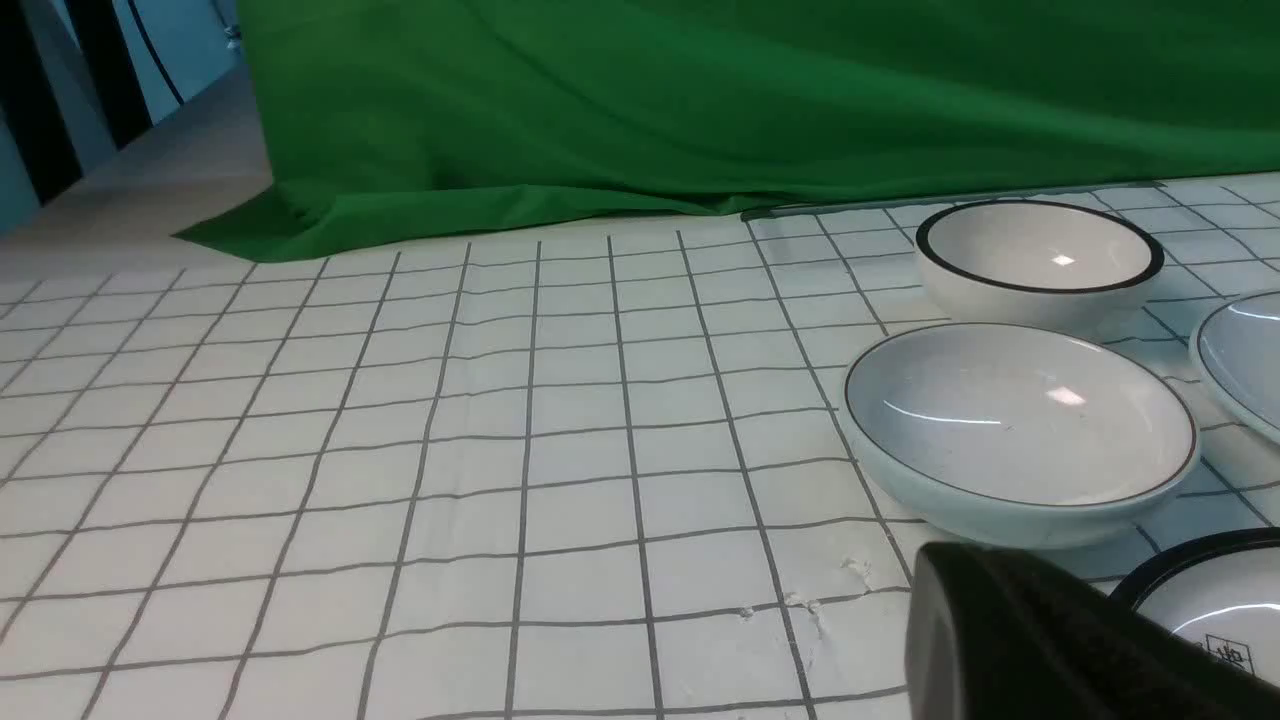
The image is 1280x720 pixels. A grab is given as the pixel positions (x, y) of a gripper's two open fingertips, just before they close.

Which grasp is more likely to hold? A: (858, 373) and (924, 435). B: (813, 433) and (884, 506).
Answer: A

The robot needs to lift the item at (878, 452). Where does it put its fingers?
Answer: [[815, 426], [895, 441]]

